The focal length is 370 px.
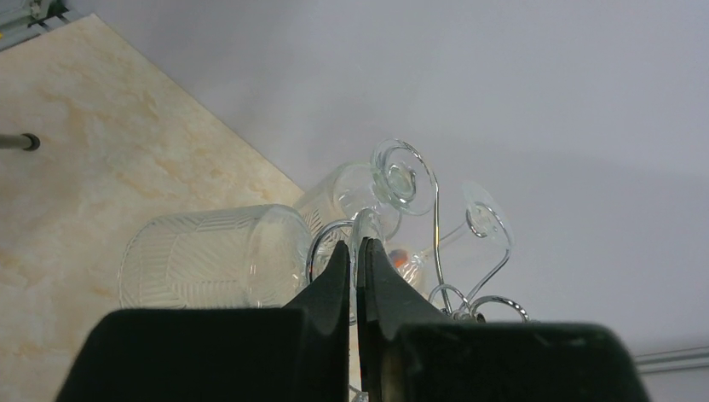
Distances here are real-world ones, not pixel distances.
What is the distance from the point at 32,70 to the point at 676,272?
0.97 meters

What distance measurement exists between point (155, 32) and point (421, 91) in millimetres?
382

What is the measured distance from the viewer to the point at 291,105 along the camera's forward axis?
0.55 metres

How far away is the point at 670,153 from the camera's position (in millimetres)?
474

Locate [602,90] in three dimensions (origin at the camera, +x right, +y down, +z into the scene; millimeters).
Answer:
(304, -136, 442)

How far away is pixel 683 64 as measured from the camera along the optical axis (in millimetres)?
404

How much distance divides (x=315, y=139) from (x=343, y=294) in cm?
51.3

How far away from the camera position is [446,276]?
29.23 inches

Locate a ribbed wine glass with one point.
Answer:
(211, 255)

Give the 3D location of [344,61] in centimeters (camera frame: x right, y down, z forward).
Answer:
(-1.3, -18.6, 48.9)

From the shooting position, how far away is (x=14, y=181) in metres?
0.38

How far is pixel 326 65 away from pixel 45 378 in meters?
0.45

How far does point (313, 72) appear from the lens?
20.04 inches

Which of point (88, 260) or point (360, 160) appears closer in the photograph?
point (88, 260)

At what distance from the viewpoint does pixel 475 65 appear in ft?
1.50

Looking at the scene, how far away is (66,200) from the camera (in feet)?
1.31

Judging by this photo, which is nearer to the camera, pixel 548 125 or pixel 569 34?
pixel 569 34

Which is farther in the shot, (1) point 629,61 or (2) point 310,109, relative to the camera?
(2) point 310,109
